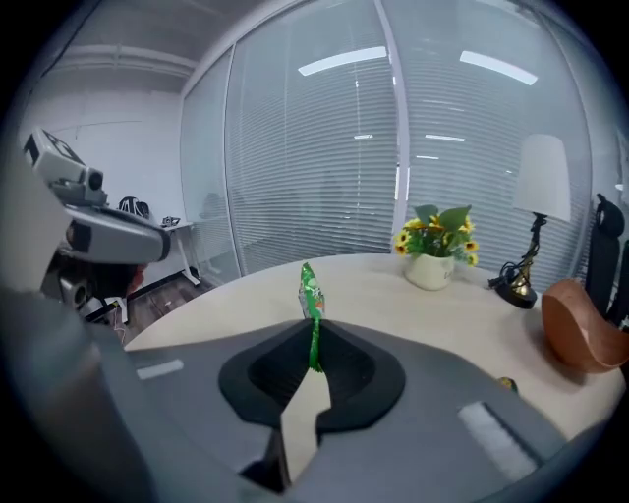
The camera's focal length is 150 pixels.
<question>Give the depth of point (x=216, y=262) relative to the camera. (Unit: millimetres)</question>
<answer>1319</answer>
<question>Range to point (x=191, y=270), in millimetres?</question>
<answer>1623</answer>
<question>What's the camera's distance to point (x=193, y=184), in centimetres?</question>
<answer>119.8</answer>
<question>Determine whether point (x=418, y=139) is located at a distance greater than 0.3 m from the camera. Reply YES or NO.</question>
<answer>YES</answer>
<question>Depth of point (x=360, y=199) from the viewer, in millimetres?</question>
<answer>590</answer>
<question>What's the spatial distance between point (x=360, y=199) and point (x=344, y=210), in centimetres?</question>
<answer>8.3</answer>
